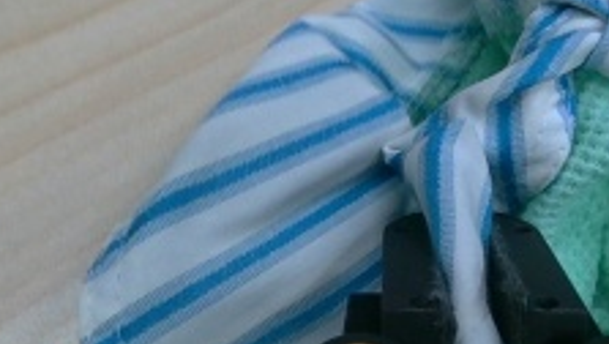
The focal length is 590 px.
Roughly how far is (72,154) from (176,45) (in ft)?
0.113

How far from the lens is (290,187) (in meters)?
0.102

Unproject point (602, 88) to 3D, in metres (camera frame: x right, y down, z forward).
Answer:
(0.051, -0.015, 0.096)

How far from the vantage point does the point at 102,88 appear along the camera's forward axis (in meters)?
0.138

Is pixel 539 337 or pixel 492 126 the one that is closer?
pixel 539 337

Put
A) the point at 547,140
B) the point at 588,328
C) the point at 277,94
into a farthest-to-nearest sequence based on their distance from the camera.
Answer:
the point at 277,94, the point at 547,140, the point at 588,328

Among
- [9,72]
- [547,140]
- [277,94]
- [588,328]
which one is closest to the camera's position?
[588,328]

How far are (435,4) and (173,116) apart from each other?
0.208 ft

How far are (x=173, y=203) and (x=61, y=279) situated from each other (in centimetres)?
3.2

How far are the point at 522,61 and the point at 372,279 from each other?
0.142 feet

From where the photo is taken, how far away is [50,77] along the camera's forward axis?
0.456ft

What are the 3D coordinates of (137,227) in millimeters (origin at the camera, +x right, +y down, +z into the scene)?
(-26, 9, 100)

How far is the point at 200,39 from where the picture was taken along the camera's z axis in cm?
14.6

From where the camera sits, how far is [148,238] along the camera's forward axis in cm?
9.8

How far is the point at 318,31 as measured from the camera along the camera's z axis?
133 mm

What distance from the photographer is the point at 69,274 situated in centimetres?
11.6

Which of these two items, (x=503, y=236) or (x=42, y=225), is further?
(x=42, y=225)

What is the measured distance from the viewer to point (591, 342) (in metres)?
0.066

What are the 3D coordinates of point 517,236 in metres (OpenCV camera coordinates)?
(0.033, 0.010, 0.088)

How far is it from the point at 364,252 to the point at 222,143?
0.031m

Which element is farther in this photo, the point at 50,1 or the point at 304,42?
the point at 50,1

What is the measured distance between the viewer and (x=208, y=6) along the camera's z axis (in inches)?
5.95

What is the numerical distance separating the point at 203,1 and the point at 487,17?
0.226 ft
